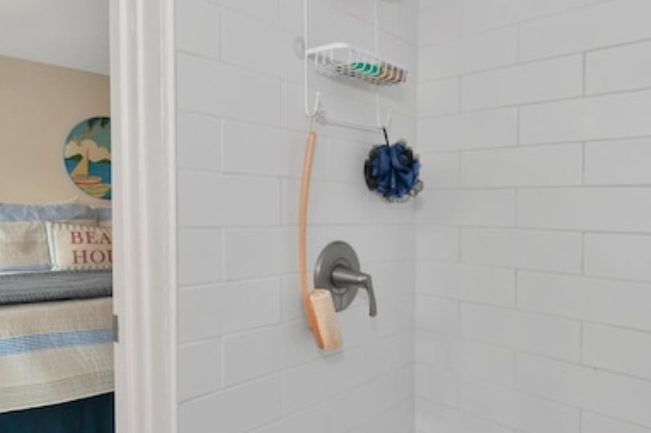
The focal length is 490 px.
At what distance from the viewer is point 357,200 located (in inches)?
50.5

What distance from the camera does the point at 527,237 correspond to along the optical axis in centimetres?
131

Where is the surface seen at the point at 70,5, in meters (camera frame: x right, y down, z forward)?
(-1.39, -1.14, 2.54)

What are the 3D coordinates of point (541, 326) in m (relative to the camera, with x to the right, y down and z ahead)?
(0.54, 0.27, 1.30)

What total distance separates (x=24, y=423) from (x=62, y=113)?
237 cm

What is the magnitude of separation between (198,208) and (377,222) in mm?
590

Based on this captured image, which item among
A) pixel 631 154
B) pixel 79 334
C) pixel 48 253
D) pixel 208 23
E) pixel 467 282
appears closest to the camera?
pixel 208 23

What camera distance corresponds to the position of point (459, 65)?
4.59ft

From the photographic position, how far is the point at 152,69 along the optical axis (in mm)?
846

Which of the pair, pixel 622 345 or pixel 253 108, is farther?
pixel 622 345

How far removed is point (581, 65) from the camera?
120 centimetres

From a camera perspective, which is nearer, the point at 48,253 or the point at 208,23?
the point at 208,23

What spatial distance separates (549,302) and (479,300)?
0.60ft

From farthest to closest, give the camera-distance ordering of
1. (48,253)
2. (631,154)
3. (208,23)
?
(48,253), (631,154), (208,23)

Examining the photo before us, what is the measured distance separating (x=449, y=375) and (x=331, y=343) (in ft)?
1.83

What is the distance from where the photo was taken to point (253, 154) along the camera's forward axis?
39.4 inches

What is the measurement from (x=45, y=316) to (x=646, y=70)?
225 centimetres

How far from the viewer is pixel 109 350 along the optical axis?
2.26 metres

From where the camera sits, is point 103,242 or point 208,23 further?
point 103,242

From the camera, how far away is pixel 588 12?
1179 millimetres

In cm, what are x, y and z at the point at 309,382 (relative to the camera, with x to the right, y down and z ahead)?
(-4, 38, 117)

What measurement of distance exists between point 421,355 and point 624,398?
519 millimetres

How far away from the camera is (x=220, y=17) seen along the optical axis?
92 cm
